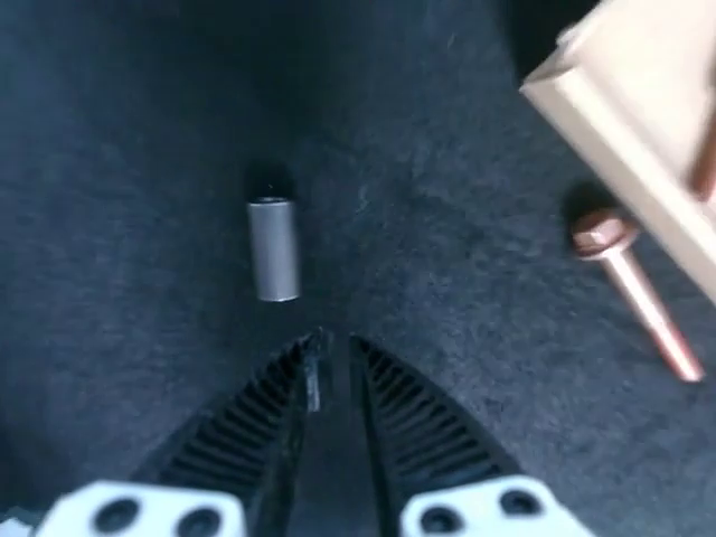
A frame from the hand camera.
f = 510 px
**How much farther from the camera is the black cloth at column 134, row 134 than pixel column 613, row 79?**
approx. 2.7 centimeters

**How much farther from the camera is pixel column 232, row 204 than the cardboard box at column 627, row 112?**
approx. 2.9 centimeters

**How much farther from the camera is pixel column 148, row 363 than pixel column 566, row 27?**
approx. 4.4 centimeters

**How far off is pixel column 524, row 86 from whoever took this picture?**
approx. 16.8 centimeters

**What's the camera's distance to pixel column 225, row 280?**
approx. 19.6 centimeters

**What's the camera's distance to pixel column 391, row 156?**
approx. 17.9 centimeters

